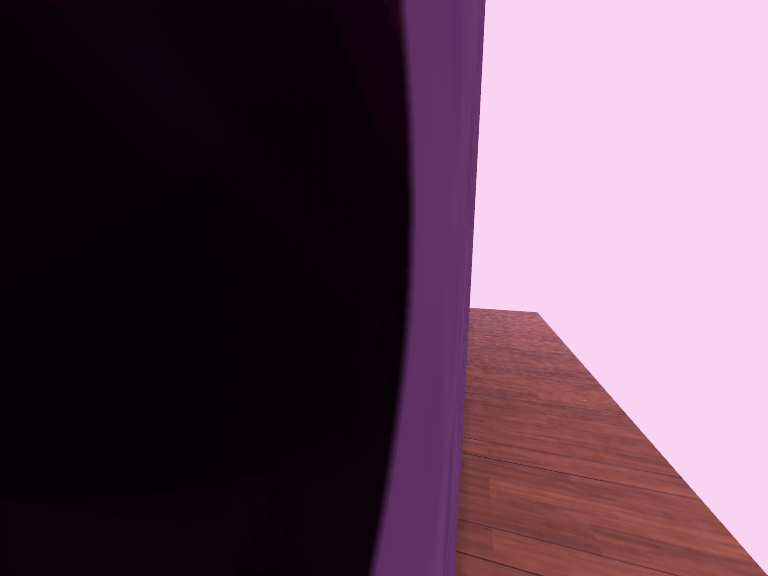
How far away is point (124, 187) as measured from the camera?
0.092 m

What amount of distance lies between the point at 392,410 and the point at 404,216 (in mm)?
295

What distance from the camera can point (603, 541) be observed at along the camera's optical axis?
1104 millimetres

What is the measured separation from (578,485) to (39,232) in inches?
72.68

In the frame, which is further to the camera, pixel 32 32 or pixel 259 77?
pixel 259 77

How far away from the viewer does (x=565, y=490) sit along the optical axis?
1328 millimetres

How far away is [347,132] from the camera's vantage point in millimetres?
246

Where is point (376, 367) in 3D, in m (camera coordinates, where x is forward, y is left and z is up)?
(0.358, 0.009, -0.095)

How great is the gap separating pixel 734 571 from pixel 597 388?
1321mm

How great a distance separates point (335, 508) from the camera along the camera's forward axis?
0.857 ft

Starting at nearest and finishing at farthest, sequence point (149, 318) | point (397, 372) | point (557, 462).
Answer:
point (149, 318) → point (397, 372) → point (557, 462)

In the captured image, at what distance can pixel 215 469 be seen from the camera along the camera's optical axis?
0.432 feet

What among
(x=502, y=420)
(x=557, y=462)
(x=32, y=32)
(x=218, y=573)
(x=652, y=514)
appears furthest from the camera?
(x=502, y=420)

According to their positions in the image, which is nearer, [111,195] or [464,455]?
[111,195]

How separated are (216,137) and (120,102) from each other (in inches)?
1.40

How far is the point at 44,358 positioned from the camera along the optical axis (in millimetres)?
77

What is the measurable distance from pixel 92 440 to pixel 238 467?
73mm

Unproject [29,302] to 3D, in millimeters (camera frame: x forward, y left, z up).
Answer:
(73, 87, -4)

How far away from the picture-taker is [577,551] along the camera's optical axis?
106.9 cm

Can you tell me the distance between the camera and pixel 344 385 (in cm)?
26.7

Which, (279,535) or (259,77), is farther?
(279,535)

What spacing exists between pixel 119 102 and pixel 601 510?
1789 mm

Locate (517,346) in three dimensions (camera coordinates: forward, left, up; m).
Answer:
(3.115, -1.392, -0.610)
